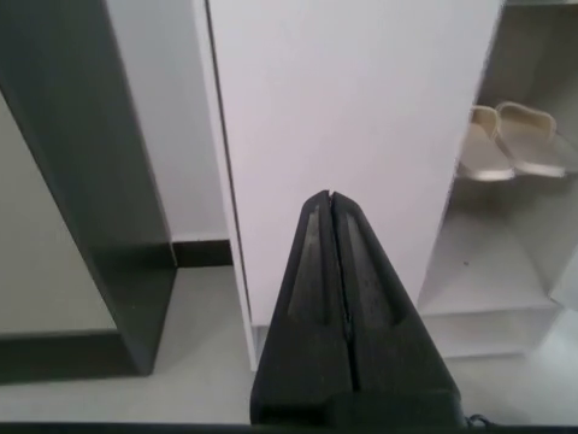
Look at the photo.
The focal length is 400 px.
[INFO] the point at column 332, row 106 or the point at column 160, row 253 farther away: the point at column 160, row 253
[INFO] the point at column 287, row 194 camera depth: 444 millimetres
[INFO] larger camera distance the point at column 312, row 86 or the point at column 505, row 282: the point at column 505, row 282
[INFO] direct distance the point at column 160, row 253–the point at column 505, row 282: 612 millimetres
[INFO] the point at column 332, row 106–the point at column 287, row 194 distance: 111 millimetres
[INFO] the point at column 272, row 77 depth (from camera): 362 millimetres
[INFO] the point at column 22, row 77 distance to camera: 387 millimetres
